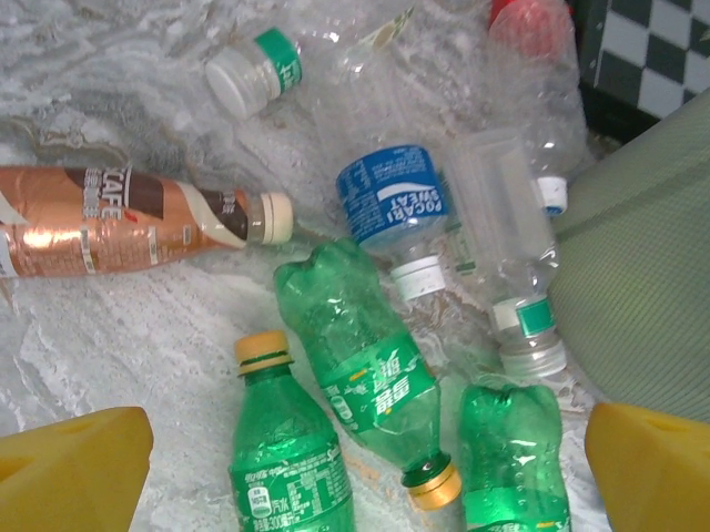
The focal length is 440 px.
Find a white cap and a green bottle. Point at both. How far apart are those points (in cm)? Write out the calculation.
White cap: pixel (553, 185), depth ~ 29.9 cm
Green bottle: pixel (286, 470), depth ~ 20.8 cm
Gap across the image ~ 22.8 cm
Depth gap = 29.9 - 20.8 = 9.1 cm
Total distance = sqrt(gap across the image**2 + depth gap**2) = sqrt(22.8**2 + 9.1**2) = 24.5 cm
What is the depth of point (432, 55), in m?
0.356
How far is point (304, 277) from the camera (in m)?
0.242
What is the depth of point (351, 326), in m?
0.237
